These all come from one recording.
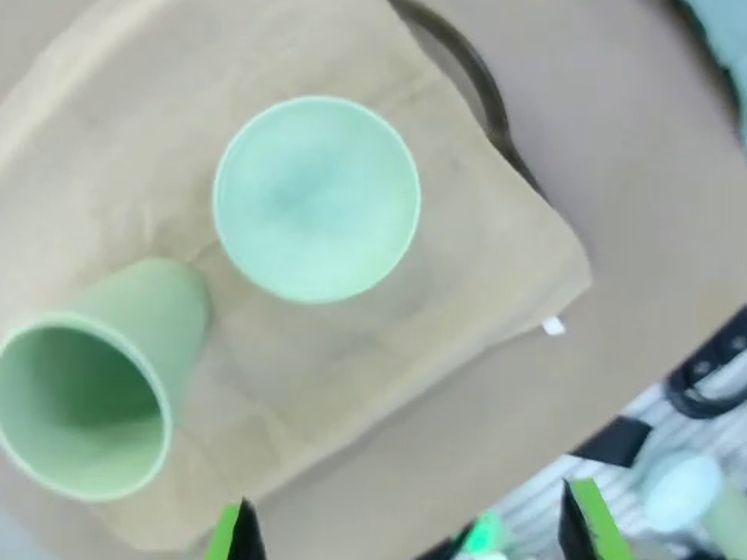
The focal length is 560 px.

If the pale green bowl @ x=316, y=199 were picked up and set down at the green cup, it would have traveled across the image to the left.
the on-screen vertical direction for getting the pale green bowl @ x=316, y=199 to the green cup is down
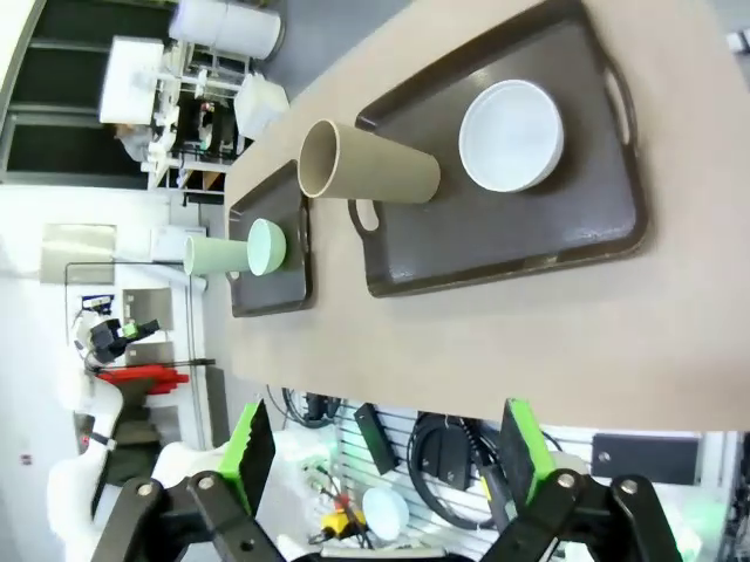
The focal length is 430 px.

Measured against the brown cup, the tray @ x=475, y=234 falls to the right in the image.
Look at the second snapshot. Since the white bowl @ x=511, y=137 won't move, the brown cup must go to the right in the image to meet it.
